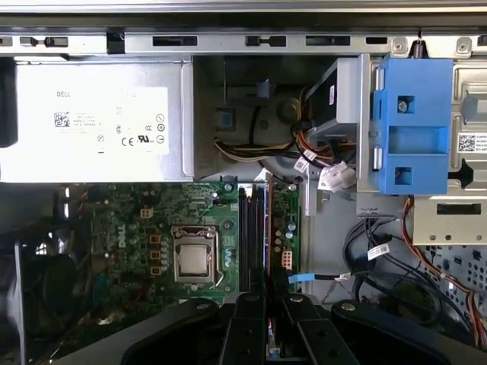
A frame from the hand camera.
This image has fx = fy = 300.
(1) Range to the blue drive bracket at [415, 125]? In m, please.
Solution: I'd estimate 0.180 m.
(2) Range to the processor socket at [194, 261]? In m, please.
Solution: I'd estimate 0.341 m.
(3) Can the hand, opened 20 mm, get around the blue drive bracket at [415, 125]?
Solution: no
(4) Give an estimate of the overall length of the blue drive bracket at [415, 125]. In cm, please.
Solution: Somewhere around 8.1 cm.
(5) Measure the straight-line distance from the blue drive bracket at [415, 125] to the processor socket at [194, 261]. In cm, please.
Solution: Approximately 25.7 cm.
